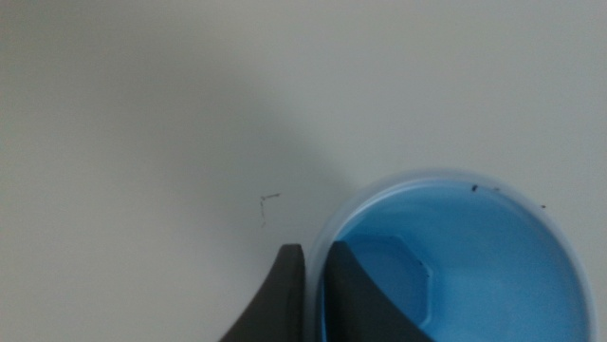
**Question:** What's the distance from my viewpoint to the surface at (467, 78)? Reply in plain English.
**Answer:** The depth of the surface at (467, 78) is 7.7 in.

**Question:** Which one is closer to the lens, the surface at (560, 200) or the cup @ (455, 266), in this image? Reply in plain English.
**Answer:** The surface at (560, 200) and the cup @ (455, 266) differ in depth, and the closer of them is the cup @ (455, 266).

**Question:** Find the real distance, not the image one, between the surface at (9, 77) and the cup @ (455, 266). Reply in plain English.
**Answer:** The real-world distance between the surface at (9, 77) and the cup @ (455, 266) is approximately 8.0 in.

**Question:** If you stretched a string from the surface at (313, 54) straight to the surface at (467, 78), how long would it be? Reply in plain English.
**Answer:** The direct distance between the surface at (313, 54) and the surface at (467, 78) works out to 2.8 in.

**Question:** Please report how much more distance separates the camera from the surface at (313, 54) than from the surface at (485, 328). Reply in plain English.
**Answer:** The depth offset of the surface at (313, 54) relative to the surface at (485, 328) is 1.9 in.

